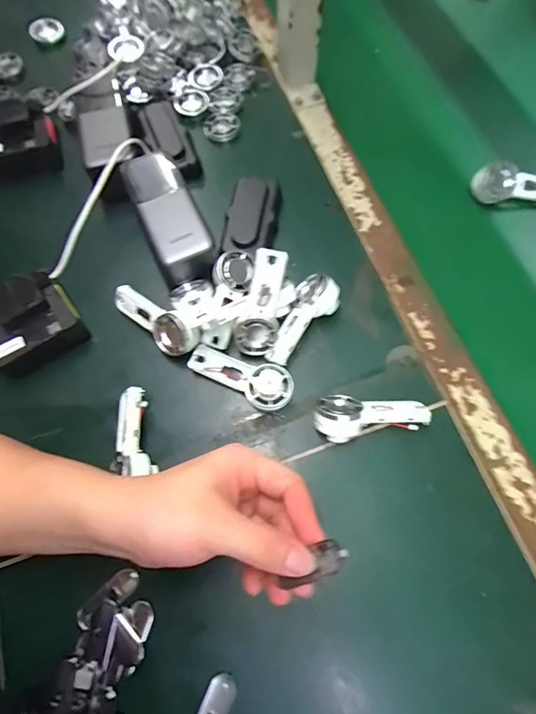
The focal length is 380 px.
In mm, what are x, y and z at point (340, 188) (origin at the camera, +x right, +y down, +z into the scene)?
(81, -187, 426)

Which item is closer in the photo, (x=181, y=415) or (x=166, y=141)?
(x=181, y=415)

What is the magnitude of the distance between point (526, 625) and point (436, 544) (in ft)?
0.25

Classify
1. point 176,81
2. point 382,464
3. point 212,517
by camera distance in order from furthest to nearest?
point 176,81 → point 382,464 → point 212,517

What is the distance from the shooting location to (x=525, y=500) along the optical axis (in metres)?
0.31

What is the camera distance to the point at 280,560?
218mm

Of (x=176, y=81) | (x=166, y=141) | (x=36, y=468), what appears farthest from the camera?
(x=176, y=81)

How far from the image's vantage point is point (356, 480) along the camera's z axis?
0.33 metres

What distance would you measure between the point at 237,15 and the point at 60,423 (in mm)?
578

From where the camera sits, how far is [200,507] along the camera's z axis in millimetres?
226

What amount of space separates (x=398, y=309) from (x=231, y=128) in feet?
0.96

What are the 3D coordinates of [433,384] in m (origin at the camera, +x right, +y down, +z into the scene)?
(0.150, 0.025, 0.349)

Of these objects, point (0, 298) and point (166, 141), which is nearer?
point (0, 298)

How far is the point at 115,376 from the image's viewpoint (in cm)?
35.8

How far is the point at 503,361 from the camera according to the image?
444mm

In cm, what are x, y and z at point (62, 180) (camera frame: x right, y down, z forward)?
(-24.1, -20.8, 45.1)

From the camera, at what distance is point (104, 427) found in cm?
34.4

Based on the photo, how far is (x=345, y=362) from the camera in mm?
358

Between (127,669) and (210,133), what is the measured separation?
0.52 m

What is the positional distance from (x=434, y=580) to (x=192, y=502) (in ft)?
0.68

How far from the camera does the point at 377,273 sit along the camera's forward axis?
387 millimetres

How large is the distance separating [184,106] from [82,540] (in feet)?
1.55

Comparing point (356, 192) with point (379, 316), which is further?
point (356, 192)
